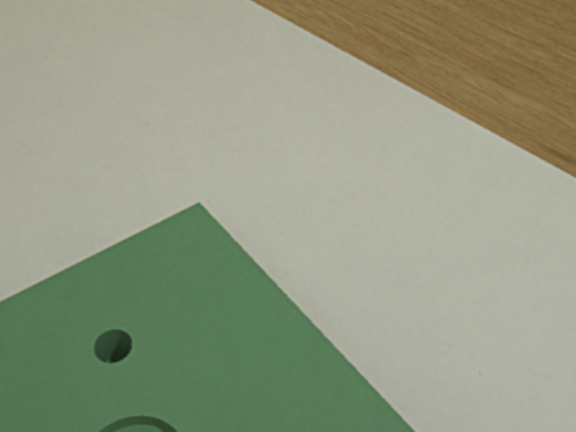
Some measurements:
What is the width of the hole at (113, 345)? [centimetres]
1.3
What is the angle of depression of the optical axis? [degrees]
48
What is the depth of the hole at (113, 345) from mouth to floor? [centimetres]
1.9
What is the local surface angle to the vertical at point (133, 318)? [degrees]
90
